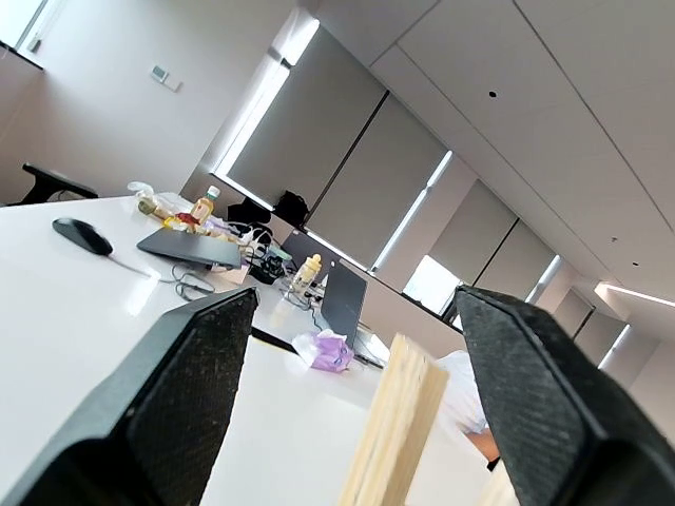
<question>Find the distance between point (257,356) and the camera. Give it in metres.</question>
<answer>0.609</answer>
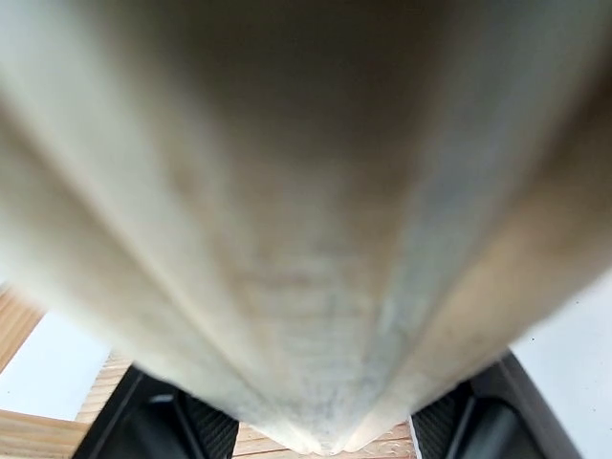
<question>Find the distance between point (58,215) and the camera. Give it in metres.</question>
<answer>0.047</answer>
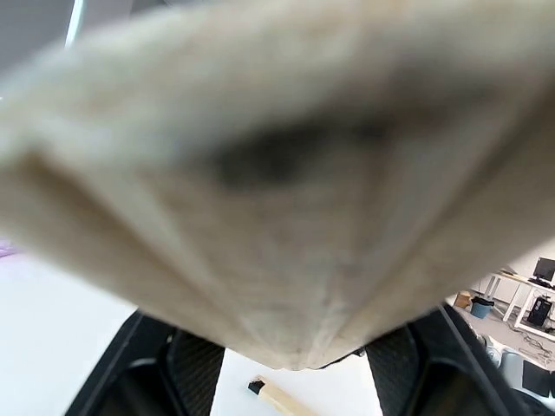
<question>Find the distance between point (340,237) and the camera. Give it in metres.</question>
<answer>0.045</answer>
